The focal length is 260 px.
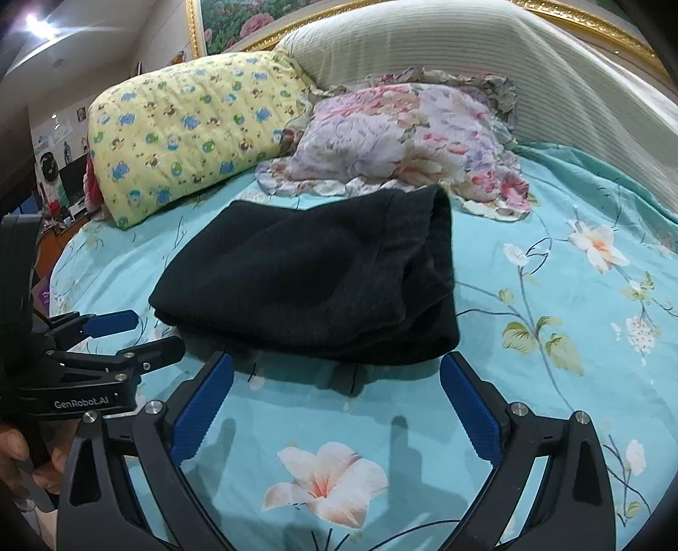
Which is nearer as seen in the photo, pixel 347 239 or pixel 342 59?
pixel 347 239

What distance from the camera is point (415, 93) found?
34.6 centimetres

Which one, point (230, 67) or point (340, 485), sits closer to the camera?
point (340, 485)

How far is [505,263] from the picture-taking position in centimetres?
22.8

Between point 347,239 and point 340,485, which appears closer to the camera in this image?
point 340,485

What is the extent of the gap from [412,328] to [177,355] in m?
0.159

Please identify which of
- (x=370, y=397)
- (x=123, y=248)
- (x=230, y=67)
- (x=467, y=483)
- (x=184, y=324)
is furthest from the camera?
(x=230, y=67)

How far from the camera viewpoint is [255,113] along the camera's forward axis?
439 mm

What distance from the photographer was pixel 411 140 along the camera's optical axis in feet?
1.113

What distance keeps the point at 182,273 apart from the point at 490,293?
268 mm

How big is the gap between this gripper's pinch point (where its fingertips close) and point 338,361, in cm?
5.5

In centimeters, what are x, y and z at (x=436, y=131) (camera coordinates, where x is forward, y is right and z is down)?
(33.0, 15.2, -22.5)

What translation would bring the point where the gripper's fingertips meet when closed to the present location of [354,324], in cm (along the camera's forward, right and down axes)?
(0.6, 0.8, -1.3)

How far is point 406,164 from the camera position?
355 millimetres

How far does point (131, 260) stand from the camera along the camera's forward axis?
0.321 m

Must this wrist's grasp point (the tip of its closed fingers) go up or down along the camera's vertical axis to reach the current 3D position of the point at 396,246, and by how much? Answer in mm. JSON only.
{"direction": "up", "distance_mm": 56}

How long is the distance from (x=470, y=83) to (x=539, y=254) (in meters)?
0.328

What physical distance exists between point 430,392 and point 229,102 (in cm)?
58.1

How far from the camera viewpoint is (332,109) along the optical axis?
1.419ft

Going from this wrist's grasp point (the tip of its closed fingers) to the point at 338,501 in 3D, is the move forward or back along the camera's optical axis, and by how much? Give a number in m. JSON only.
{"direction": "back", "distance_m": 0.024}

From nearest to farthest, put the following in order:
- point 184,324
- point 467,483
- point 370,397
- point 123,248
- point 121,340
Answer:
point 467,483, point 370,397, point 184,324, point 121,340, point 123,248

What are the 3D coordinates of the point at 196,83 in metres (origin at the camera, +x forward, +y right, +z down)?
(0.373, -0.296, -0.415)

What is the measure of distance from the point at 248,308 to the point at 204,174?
1.301 ft

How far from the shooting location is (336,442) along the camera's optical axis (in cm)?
13.6

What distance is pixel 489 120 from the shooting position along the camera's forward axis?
0.319m

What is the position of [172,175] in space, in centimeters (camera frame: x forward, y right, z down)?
(37.5, -29.6, -18.8)

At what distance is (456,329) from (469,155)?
0.964 feet
